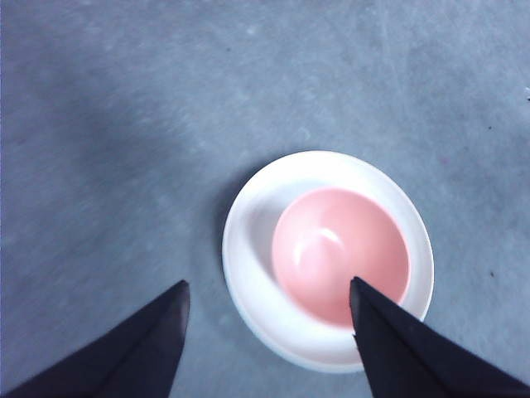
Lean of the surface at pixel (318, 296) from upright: 39 deg
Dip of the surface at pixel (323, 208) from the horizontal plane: 79 deg
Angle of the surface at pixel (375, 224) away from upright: 23 deg
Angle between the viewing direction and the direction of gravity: 22 deg
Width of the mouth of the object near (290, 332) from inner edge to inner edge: 18.7 cm
